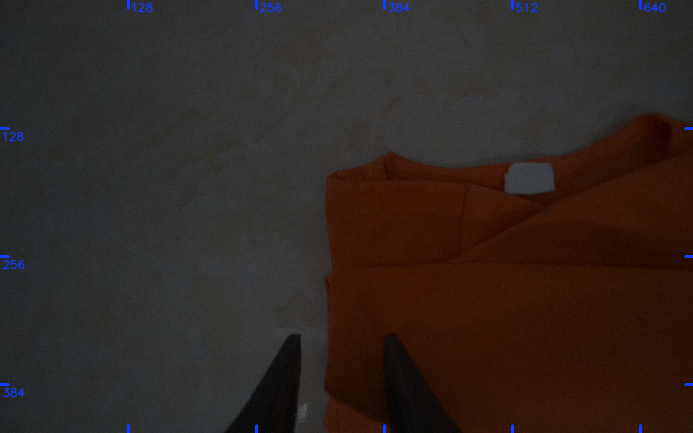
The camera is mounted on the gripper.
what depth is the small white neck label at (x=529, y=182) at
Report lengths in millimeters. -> ~143 millimetres
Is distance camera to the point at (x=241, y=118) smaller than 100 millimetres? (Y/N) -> N
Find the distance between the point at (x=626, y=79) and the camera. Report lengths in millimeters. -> ~145 millimetres
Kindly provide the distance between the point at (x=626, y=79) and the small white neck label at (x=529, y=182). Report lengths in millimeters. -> ~83 millimetres
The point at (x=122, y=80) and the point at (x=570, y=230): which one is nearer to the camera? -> The point at (x=570, y=230)
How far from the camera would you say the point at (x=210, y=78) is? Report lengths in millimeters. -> ~196 millimetres
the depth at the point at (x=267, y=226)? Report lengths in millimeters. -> ~179 millimetres
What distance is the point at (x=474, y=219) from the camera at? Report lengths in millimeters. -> ~146 millimetres
